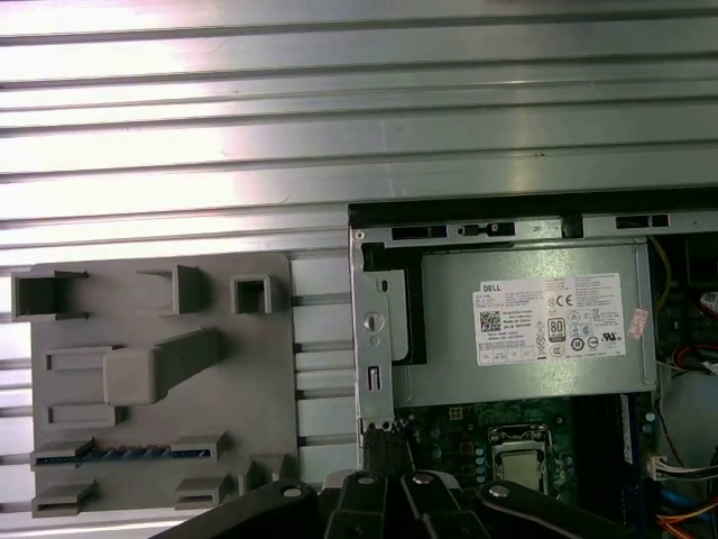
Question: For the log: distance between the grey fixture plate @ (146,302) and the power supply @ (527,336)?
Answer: 0.300 m.

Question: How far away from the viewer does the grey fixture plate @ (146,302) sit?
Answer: 0.370 m.

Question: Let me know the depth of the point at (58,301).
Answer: 0.370 m.

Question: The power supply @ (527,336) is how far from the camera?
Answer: 0.225 m.

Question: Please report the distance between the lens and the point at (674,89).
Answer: 0.391 m.

